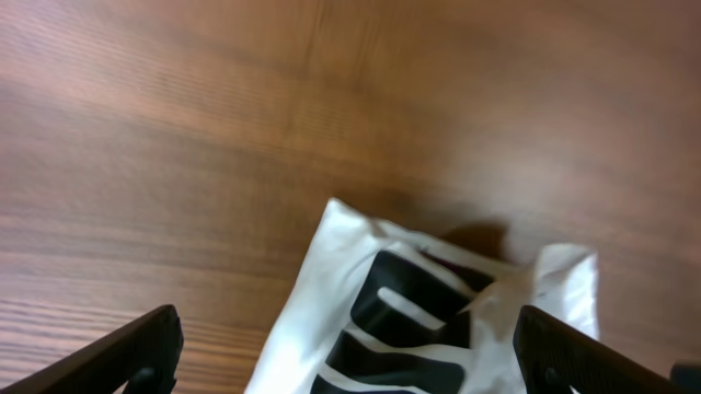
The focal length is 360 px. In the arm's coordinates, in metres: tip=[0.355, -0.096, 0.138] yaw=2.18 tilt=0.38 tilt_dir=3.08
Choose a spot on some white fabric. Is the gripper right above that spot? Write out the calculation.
White fabric: pixel (292, 343)
Going straight down, the gripper lands at: (294, 213)
Error right in the image ~ -0.005 m
Error up in the image ~ -0.084 m
Image right, in the arm's axes = (cos(yaw), sin(yaw)) = (cos(2.18), sin(2.18)) = (-0.572, 0.820)
Image up, in the arm's axes = (-sin(yaw), cos(yaw)) = (-0.820, -0.572)
Move = error right * image right + error up * image up = -0.005 * (-0.572, 0.820) + (-0.084) * (-0.820, -0.572) = (0.072, 0.044) m
New position = tip + move = (0.355, -0.096) + (0.072, 0.044) = (0.427, -0.052) m
Length of the move = sqrt(0.072**2 + 0.044**2) = 0.084 m
Lined up (within 0.02 m)? 0.084 >= 0.02, so no
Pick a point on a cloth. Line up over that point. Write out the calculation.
Cloth: pixel (395, 324)
Going straight down, the gripper lands at: (294, 213)
Error right in the image ~ 0.054 m
Error up in the image ~ -0.059 m
Image right, in the arm's axes = (cos(yaw), sin(yaw)) = (cos(2.18), sin(2.18)) = (-0.572, 0.820)
Image up, in the arm's axes = (-sin(yaw), cos(yaw)) = (-0.820, -0.572)
Move = error right * image right + error up * image up = 0.054 * (-0.572, 0.820) + (-0.059) * (-0.820, -0.572) = (0.017, 0.078) m
New position = tip + move = (0.355, -0.096) + (0.017, 0.078) = (0.372, -0.018) m
Length of the move = sqrt(0.017**2 + 0.078**2) = 0.080 m
Lined up before the move (within 0.02 m)? 0.080 >= 0.02, so no
